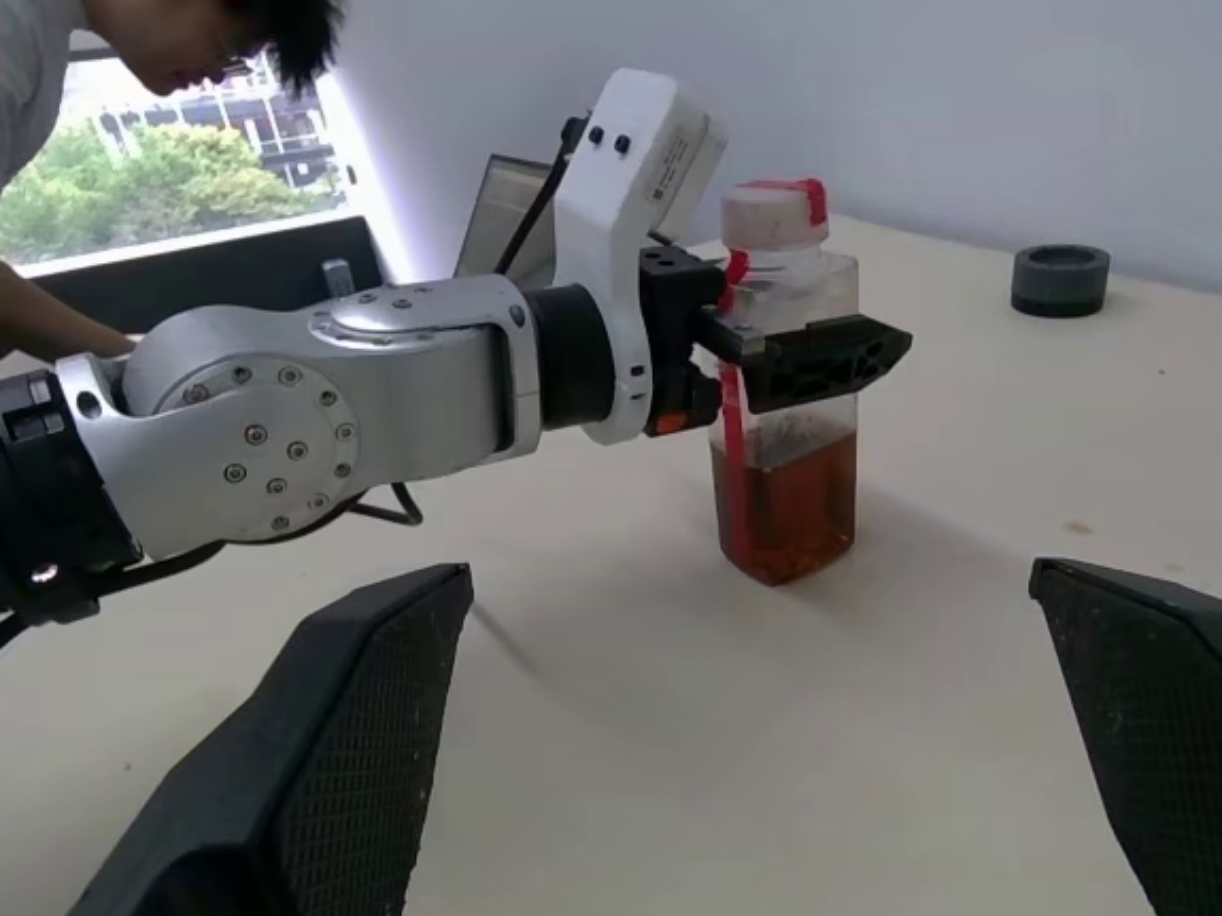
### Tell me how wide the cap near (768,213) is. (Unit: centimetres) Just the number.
2.5

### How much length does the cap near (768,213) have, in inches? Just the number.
1.5

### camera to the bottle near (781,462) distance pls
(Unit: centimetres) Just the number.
32.8

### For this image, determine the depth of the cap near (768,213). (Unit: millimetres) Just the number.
294

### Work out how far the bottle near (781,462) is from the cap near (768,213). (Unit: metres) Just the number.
0.093

